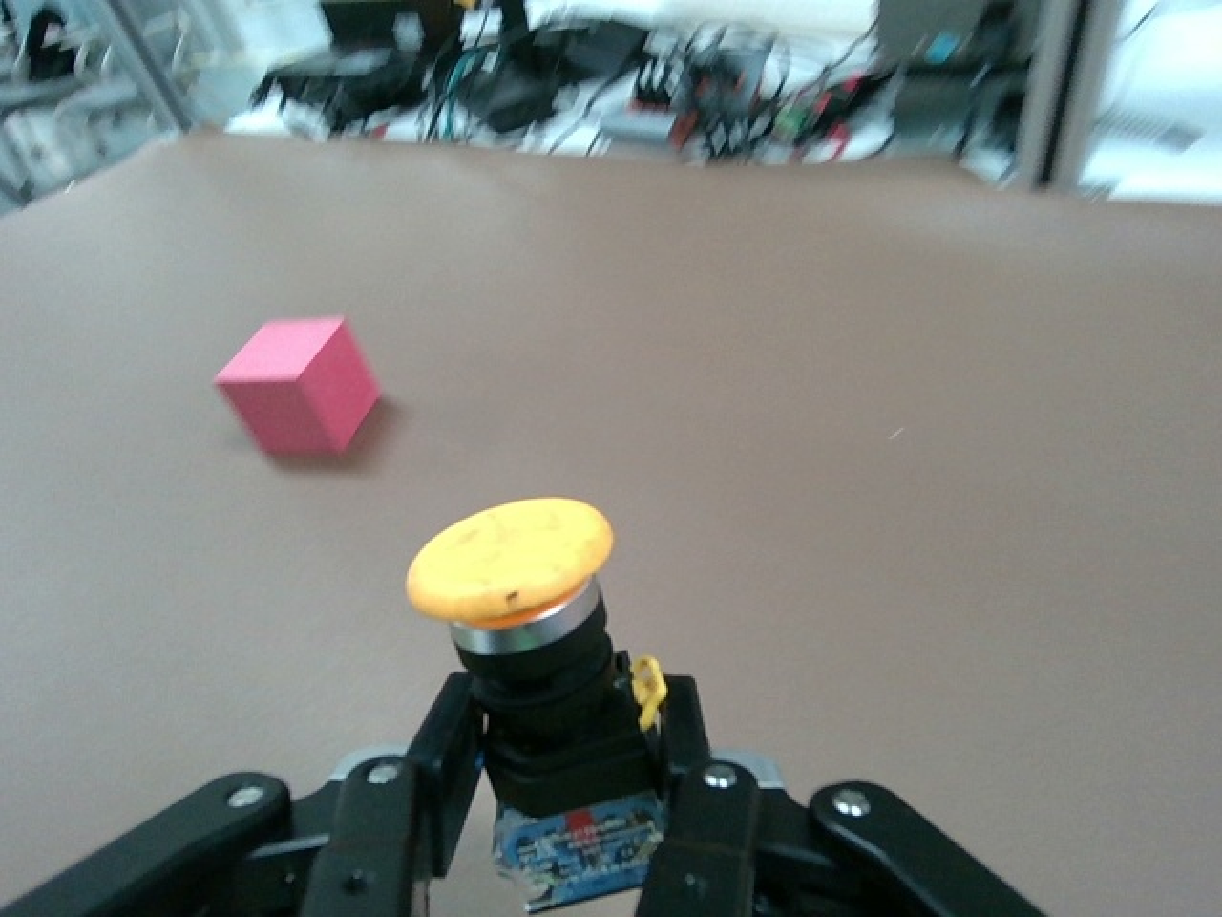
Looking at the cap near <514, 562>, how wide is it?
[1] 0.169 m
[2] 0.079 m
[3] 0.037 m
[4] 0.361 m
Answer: 3
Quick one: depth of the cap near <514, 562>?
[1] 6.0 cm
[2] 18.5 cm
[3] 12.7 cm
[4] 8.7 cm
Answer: 3
